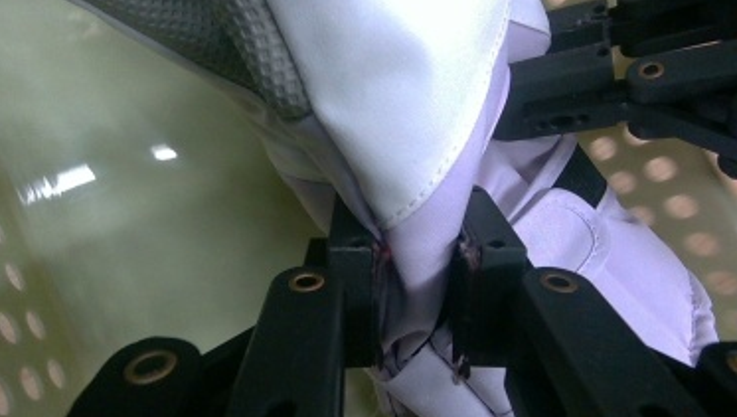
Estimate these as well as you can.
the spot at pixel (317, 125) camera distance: 7 centimetres
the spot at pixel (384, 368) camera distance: 9 centimetres
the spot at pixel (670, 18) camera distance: 12 centimetres
